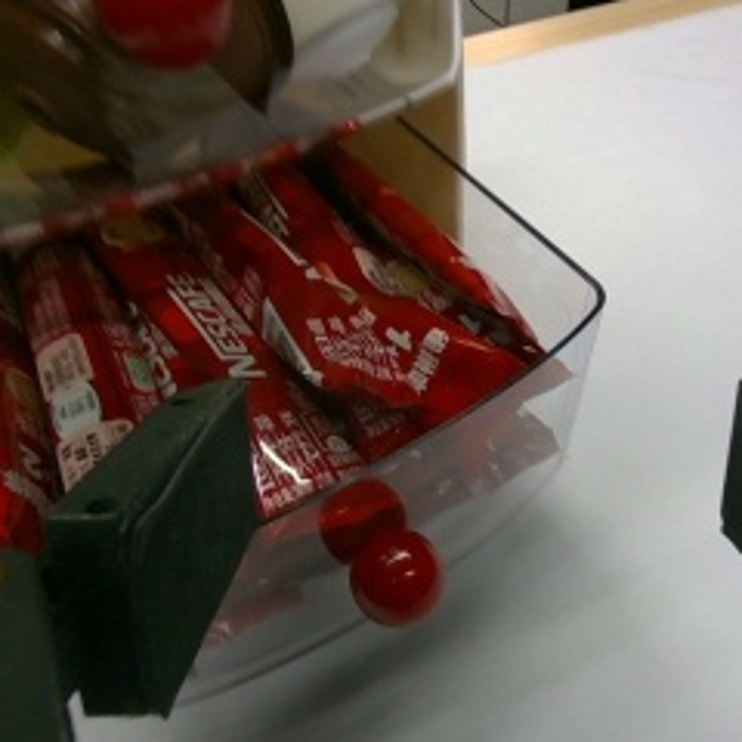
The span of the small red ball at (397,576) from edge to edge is 1.6 cm.
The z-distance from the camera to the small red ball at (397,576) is 11.9 cm.
